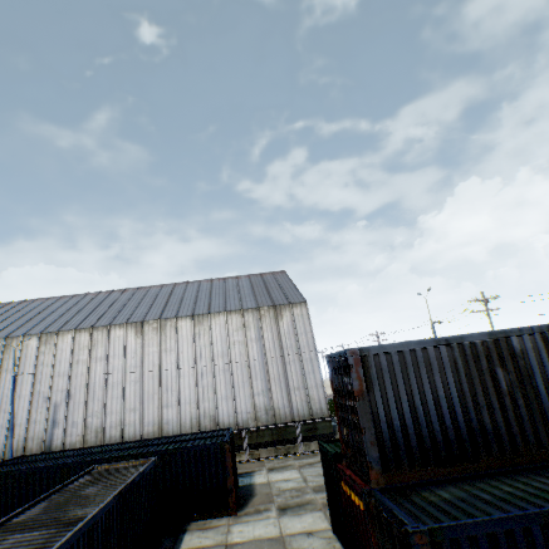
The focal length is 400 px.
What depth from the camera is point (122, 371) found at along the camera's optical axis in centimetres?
3230

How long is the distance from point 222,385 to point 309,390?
6.90m

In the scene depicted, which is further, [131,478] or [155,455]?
[155,455]

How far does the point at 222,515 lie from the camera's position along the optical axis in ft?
58.3

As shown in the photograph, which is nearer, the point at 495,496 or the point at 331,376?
the point at 495,496

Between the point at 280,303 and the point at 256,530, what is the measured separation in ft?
70.7

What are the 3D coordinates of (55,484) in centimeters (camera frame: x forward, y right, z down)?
(1749, -971, 929)

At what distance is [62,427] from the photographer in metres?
30.1

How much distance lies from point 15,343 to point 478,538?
3632 cm

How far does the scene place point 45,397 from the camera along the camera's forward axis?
31058 mm

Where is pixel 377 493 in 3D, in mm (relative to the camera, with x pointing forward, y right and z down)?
(8668, 2097, 4546)

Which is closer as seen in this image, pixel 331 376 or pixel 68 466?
pixel 331 376

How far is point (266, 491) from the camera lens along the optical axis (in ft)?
68.2

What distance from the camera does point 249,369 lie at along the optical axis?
3278cm

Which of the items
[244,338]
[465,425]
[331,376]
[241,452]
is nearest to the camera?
[465,425]

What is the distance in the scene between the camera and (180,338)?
33787 millimetres

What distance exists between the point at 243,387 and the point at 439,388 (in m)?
24.2

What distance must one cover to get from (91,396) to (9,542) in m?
24.8

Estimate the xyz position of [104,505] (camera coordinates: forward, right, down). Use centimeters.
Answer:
(1021, -437, 591)

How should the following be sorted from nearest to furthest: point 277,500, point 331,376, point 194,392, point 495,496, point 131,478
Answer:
1. point 495,496
2. point 331,376
3. point 131,478
4. point 277,500
5. point 194,392

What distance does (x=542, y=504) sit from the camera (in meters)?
7.45

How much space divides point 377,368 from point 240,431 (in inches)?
931

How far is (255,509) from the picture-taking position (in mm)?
18259
